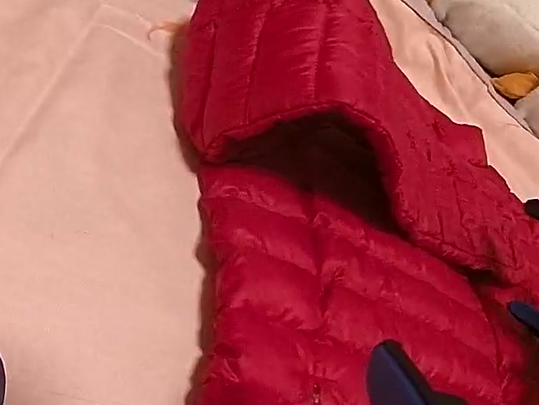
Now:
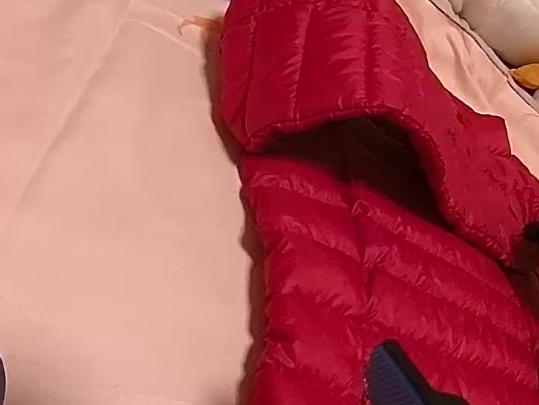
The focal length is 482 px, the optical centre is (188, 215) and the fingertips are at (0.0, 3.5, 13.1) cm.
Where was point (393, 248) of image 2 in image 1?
[352, 262]
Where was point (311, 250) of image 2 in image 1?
[264, 263]
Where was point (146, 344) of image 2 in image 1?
[93, 354]
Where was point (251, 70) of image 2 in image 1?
[209, 72]
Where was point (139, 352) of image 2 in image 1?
[85, 362]
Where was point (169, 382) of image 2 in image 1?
[115, 392]
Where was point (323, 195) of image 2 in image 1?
[282, 207]
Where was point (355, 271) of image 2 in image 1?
[310, 285]
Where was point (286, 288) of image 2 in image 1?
[236, 302]
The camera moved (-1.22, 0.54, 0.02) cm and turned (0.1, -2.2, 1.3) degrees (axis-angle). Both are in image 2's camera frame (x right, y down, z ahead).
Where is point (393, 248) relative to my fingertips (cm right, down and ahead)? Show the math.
Same point in image 1: (352, 262)
Lens distortion: too large to triangulate
Depth ≈ 23.7 cm
Right of the camera ≈ 10.8 cm
Down from the camera ≈ 1.7 cm
From the fingertips = (right, down, depth) - fingertips = (10.8, 1.7, 23.7) - (0.0, 3.5, 13.1) = (10.8, -1.8, 10.6) cm
Is that point where the fingertips would close? no
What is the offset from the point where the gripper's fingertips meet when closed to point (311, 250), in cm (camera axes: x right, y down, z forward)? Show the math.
Same point in image 1: (264, 263)
Lens distortion: too large to triangulate
Depth ≈ 20.8 cm
Right of the camera ≈ 5.5 cm
Down from the camera ≈ 1.5 cm
From the fingertips = (right, down, depth) - fingertips = (5.5, 1.5, 20.8) - (0.0, 3.5, 13.1) = (5.5, -2.0, 7.7) cm
Is that point where the fingertips would close? no
